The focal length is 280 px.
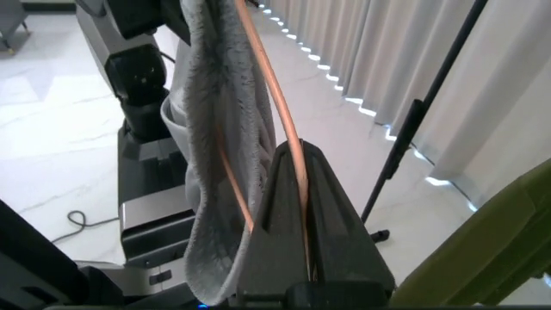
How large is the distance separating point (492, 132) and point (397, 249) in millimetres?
715

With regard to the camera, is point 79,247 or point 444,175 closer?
point 79,247

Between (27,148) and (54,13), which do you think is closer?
(27,148)

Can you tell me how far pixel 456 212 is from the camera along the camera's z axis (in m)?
1.41

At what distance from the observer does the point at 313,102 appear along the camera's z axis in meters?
2.08

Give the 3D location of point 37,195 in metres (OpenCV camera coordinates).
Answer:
(-1.146, 0.197, 1.319)

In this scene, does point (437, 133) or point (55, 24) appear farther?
point (55, 24)

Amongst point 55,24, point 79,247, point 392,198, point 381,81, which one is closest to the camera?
point 79,247

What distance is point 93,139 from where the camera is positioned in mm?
1606

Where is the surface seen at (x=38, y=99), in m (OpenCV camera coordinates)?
(-1.635, -0.382, 1.890)

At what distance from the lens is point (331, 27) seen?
7.377ft

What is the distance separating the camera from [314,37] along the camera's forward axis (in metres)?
2.54

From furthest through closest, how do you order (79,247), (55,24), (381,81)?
(55,24), (381,81), (79,247)

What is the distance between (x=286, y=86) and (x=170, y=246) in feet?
6.46

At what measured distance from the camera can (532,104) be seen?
110.9 cm

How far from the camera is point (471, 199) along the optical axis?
1441 mm

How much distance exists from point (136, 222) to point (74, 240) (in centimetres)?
104.8

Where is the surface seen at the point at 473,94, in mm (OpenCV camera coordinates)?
(957, -288, 1305)

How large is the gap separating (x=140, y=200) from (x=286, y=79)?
204.6cm

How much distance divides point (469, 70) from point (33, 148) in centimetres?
234.5

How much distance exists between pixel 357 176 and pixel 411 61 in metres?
0.74

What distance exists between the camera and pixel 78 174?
1.42 metres

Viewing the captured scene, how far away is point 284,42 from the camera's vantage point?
2.87 meters
